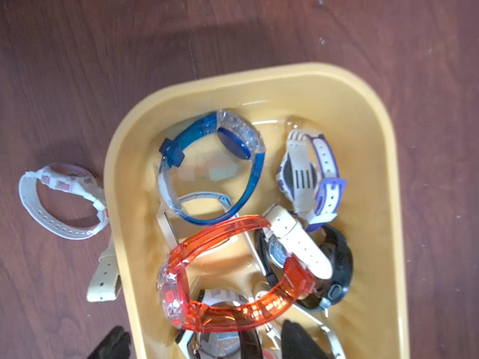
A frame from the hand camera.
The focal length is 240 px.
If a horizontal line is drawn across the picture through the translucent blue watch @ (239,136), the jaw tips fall below it.
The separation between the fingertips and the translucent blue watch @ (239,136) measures 114 mm.
